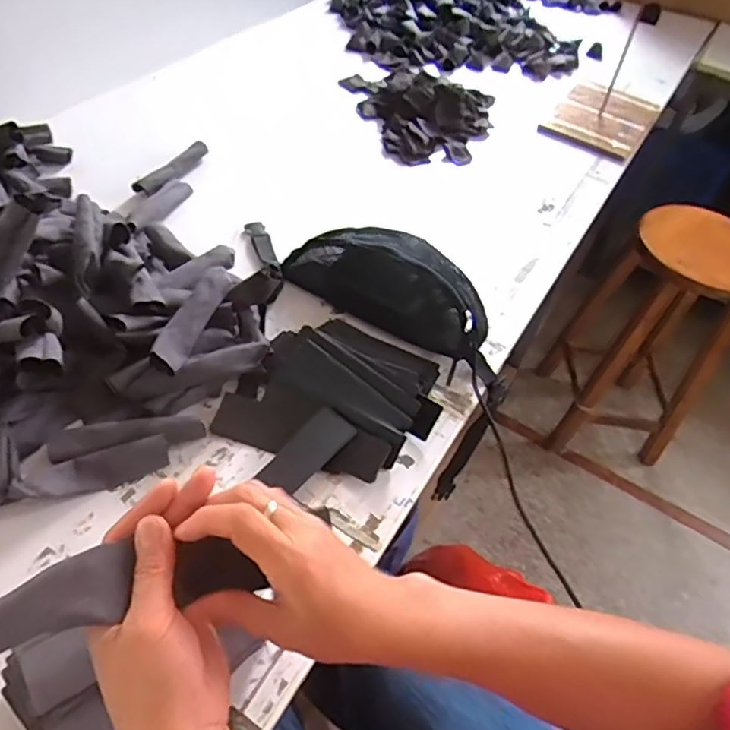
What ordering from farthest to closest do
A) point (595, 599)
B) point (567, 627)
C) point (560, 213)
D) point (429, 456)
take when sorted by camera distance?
point (595, 599) → point (560, 213) → point (429, 456) → point (567, 627)

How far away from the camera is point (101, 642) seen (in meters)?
0.321

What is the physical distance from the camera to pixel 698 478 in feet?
5.169

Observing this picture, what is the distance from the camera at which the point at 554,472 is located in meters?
1.576

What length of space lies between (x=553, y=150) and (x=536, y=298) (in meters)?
0.457

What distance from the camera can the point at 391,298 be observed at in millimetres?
760

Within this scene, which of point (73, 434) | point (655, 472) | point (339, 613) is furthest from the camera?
point (655, 472)

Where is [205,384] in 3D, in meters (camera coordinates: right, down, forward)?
(-0.173, 0.021, 0.646)

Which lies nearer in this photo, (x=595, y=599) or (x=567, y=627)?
(x=567, y=627)

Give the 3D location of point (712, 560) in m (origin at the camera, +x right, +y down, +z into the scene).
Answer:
(0.820, 0.462, 1.453)

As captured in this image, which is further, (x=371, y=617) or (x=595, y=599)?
(x=595, y=599)

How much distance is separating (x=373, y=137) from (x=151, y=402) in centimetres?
68.3

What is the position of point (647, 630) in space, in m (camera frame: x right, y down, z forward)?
(0.179, 0.167, 0.390)

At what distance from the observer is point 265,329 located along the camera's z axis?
0.760 meters

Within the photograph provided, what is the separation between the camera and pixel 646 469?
160.9 cm

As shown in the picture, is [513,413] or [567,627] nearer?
[567,627]

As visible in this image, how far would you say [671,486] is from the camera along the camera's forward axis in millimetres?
1558

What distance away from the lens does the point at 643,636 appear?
0.385 metres

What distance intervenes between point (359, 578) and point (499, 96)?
1.160m

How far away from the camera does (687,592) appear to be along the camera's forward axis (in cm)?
142.6

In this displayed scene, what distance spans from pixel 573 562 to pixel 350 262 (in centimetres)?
106.4

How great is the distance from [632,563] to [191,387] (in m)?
1.229

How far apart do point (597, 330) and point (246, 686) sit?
1.359 metres
